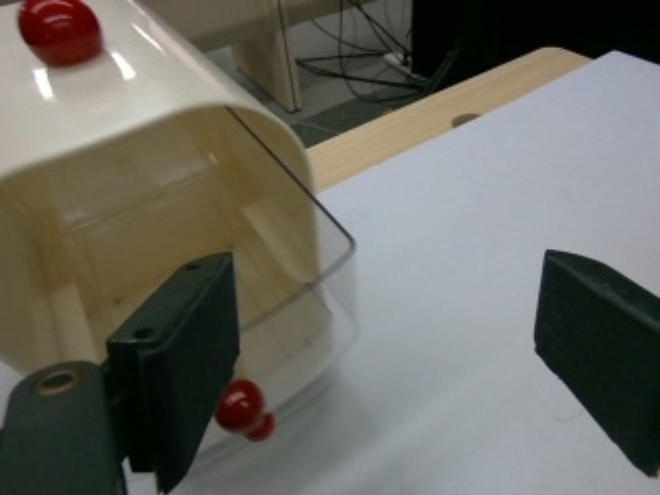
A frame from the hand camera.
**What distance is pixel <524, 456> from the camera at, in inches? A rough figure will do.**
10 inches

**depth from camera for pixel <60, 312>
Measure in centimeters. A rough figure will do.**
23 centimeters

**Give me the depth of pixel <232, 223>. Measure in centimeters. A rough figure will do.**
37 centimeters

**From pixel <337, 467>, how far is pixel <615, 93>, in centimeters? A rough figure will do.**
54 centimeters

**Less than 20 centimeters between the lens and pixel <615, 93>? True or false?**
False

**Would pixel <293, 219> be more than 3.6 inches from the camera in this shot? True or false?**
True

